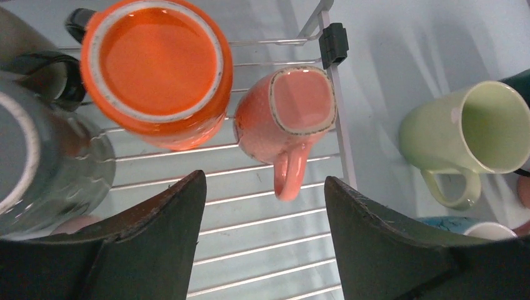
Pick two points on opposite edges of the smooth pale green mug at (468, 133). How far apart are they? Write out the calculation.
True span ~ 8.6 cm
Endpoints: (441, 97), (497, 173)
Apparent span = sqrt((497 - 441)**2 + (173 - 97)**2) = 94 px
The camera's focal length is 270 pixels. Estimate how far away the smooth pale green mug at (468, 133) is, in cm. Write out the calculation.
Depth = focal length * true span / apparent span = 270 * 8.6 / 94 = 24.7 cm
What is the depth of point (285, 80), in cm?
15.9
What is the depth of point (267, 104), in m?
0.16
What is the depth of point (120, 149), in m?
0.26
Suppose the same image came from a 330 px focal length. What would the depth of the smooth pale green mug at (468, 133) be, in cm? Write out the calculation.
Depth = focal length * true span / apparent span = 330 * 8.6 / 94 = 30.2 cm
